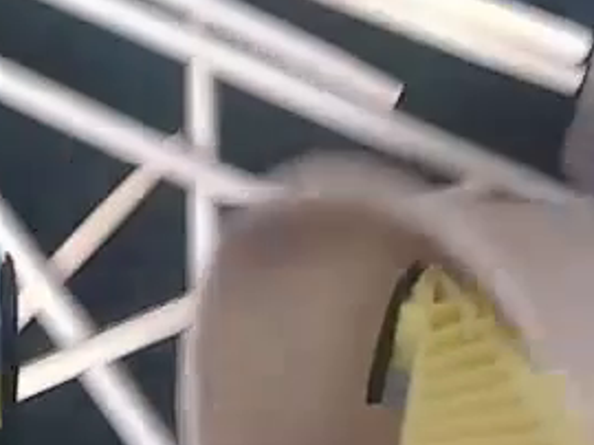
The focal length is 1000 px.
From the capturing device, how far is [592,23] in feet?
0.69

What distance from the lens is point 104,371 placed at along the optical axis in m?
0.21

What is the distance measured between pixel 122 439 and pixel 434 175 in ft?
0.28

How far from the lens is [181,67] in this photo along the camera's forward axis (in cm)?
21.4

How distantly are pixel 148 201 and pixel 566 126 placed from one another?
0.278 ft

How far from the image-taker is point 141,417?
209 mm

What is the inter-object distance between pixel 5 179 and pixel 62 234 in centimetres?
1.8

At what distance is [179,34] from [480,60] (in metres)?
0.06

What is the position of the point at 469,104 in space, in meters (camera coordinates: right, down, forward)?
(0.034, -0.024, 0.211)

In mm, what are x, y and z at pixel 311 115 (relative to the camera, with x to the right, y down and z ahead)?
(3, -22, 213)

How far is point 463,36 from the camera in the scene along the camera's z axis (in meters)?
0.21

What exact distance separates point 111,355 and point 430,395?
112 mm

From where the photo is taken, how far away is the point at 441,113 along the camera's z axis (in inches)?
8.31

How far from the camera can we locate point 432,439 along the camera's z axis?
10.4cm

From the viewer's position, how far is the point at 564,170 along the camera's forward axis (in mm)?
208

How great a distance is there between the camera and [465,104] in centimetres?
21.1

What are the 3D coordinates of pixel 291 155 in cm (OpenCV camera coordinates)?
(-0.1, -1.4, 21.3)
